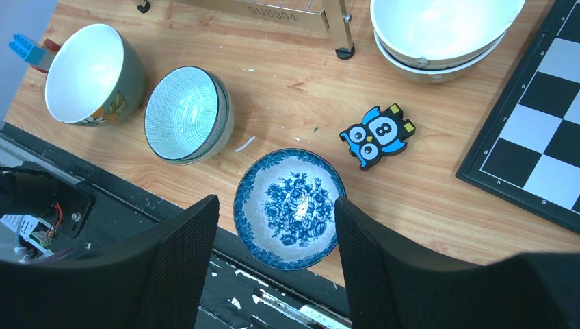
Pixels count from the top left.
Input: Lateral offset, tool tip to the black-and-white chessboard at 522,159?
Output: right: 21.7 cm
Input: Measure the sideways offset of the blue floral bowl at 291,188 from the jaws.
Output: right: 1.0 cm
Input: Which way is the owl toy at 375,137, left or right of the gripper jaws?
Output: right
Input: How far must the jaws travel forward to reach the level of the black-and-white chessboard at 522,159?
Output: 9.1 cm
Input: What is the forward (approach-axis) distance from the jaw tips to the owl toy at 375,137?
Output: 14.2 cm
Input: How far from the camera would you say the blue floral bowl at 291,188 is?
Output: 33.8 cm
